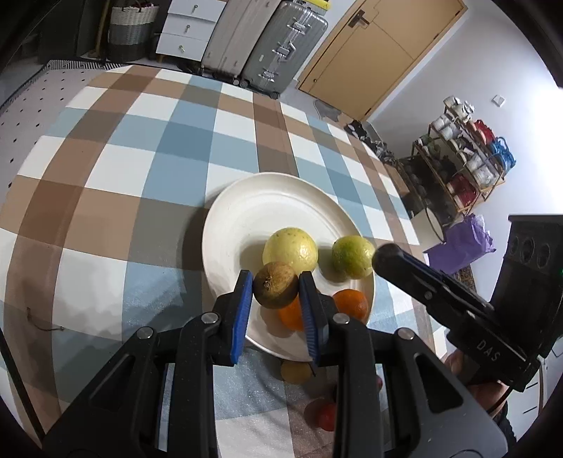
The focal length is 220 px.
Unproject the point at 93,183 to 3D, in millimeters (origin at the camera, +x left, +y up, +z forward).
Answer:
(180, 37, 156)

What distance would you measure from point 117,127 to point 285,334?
30.1 centimetres

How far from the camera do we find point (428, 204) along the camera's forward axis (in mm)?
1291

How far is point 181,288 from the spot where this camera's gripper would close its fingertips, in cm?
8.3

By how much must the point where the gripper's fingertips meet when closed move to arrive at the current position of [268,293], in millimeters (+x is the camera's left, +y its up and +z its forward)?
(3, -6, -14)

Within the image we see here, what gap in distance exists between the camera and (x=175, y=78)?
1.006 feet

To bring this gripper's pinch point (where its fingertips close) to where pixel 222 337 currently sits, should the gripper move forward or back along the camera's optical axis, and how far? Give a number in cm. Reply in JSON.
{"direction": "back", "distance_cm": 5.6}

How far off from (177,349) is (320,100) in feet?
8.76

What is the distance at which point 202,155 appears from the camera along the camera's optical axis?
24.3 centimetres

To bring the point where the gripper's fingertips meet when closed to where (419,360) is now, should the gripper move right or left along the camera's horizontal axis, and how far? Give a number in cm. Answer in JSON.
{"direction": "right", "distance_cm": 5.2}

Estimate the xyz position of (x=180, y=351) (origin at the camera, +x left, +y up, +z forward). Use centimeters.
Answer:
(3.4, -4.6, 6.1)

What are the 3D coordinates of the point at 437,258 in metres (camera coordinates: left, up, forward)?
(-1.066, -0.248, 1.118)

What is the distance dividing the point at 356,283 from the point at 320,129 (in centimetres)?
34.8

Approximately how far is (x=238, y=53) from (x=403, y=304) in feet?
5.59

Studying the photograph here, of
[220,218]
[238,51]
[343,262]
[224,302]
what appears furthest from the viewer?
[238,51]

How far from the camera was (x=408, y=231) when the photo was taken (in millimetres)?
416

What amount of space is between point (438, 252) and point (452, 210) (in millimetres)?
362

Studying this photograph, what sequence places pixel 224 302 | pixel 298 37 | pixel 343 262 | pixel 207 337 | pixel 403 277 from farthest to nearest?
pixel 298 37
pixel 343 262
pixel 403 277
pixel 224 302
pixel 207 337

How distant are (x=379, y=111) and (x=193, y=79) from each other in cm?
283.4

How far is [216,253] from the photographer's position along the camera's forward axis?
176 mm

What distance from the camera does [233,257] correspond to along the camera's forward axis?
0.19 metres

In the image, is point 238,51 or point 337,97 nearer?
point 238,51

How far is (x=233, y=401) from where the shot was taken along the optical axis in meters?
0.12

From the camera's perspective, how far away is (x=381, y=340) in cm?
6.9

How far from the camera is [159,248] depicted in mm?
165

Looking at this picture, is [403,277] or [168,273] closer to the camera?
[403,277]
